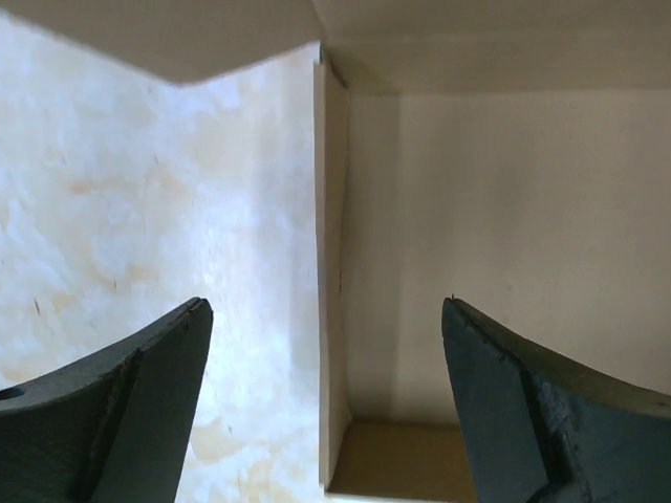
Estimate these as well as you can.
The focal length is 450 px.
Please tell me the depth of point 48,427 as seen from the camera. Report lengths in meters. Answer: The depth is 0.063 m.
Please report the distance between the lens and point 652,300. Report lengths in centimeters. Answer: That's 23.0 cm.
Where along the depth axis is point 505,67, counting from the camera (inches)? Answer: 7.8 in from the camera.
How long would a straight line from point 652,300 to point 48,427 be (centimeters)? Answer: The distance is about 26.1 cm.
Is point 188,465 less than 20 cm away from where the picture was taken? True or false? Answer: false
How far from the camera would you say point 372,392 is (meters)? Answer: Looks like 0.254 m.
